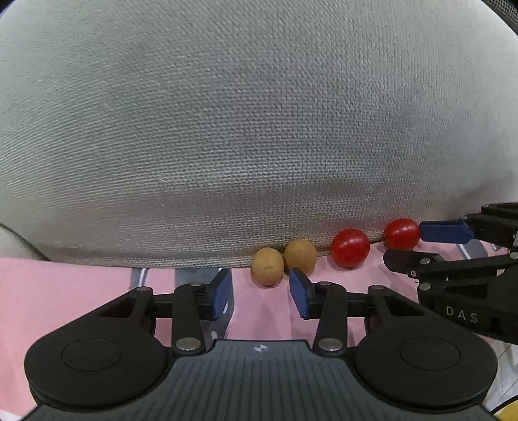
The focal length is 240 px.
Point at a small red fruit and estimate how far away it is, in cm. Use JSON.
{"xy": [351, 244], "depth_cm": 16.5}
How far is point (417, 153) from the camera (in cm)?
16.1
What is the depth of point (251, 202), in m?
0.164
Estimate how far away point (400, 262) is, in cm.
13.8
